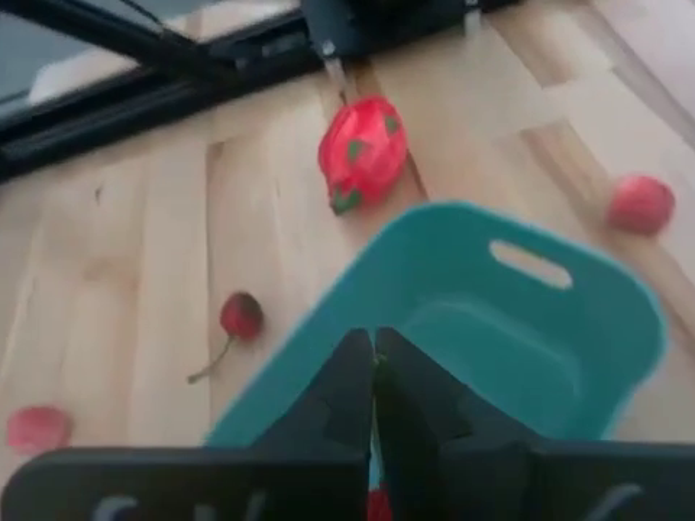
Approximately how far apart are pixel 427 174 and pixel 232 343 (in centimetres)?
15.1

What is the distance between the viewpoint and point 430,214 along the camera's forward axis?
0.195 m

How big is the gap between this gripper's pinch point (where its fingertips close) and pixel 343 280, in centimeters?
7.9

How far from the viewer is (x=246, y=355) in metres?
0.244

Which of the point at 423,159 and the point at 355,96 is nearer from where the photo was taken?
the point at 423,159

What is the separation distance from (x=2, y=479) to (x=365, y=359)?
0.255 metres

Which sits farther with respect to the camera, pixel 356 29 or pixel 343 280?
pixel 356 29

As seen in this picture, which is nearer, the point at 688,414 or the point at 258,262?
the point at 688,414

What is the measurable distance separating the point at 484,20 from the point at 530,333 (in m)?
0.263

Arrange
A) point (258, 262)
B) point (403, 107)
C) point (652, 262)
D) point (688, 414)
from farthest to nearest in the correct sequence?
point (403, 107) → point (258, 262) → point (652, 262) → point (688, 414)

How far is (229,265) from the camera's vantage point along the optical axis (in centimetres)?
28.1

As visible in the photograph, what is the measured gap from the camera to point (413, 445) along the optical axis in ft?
0.228

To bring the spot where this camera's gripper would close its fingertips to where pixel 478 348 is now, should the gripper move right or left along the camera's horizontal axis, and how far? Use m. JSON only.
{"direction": "right", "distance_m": 0.053}

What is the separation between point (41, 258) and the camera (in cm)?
32.6

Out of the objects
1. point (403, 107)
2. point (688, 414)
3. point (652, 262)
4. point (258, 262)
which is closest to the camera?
point (688, 414)

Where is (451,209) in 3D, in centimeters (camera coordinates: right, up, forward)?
(4.2, 2.1, 19.2)

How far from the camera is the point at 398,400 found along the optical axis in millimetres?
75

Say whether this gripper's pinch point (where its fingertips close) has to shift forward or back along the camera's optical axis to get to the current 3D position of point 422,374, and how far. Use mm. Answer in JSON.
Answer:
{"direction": "back", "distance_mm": 29}

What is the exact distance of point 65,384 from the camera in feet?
0.851

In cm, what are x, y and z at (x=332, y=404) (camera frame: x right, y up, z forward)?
(-0.2, -2.1, 6.8)

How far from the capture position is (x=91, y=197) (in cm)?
35.2

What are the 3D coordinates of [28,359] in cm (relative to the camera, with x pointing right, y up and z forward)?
(-19.5, -6.1, 27.6)

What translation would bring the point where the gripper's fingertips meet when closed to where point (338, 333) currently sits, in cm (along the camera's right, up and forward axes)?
(-1.1, -1.1, 8.5)

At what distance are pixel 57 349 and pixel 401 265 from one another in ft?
0.712

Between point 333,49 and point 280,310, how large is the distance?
203 mm

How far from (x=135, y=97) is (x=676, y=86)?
0.389 meters

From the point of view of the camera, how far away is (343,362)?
85 mm
